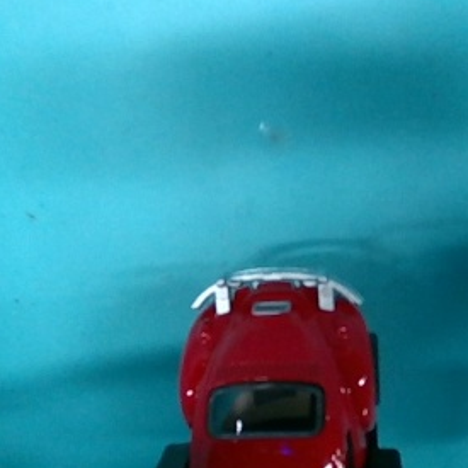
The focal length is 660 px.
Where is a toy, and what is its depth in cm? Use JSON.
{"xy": [278, 365], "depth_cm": 13.6}
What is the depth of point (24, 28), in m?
0.16
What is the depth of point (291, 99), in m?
0.17
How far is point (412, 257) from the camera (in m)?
0.19
